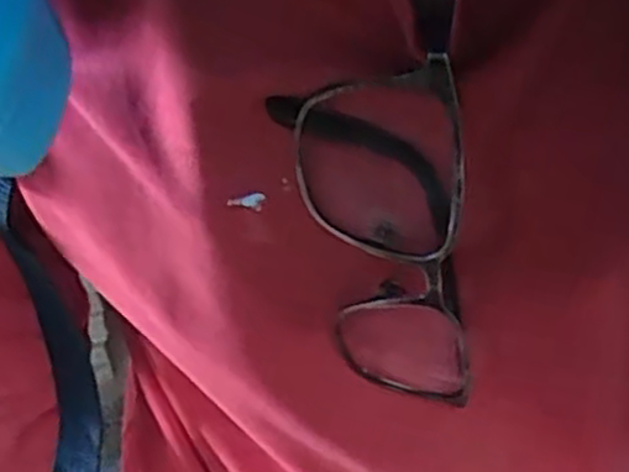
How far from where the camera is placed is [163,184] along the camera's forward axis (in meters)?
0.231

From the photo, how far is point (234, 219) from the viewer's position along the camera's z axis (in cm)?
23.6

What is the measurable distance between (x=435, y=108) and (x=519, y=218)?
54 millimetres

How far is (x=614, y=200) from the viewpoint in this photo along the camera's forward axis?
0.227 meters

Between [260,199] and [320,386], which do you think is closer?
[260,199]

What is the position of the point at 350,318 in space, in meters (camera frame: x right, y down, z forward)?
(0.011, 0.025, 0.264)

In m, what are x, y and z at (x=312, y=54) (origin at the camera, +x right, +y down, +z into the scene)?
(0.000, -0.041, 0.200)

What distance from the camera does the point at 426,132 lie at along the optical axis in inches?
8.38

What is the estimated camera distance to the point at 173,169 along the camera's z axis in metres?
0.226

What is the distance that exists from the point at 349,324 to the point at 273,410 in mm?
48

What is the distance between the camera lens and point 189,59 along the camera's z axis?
8.13 inches

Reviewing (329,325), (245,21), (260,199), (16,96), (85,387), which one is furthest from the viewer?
(85,387)

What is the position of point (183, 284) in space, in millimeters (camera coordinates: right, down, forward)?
(-38, 15, 258)

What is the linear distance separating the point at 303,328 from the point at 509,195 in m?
0.077

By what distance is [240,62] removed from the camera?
20.5 centimetres

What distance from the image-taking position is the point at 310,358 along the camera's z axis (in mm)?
273

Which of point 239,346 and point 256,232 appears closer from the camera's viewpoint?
point 256,232

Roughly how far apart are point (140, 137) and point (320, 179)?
0.047m

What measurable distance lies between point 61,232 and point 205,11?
100 mm

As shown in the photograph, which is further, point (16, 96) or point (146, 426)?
point (146, 426)

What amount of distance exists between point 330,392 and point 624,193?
0.116 metres

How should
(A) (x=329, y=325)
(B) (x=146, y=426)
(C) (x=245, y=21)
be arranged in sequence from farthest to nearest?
1. (B) (x=146, y=426)
2. (A) (x=329, y=325)
3. (C) (x=245, y=21)

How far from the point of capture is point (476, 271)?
253 mm
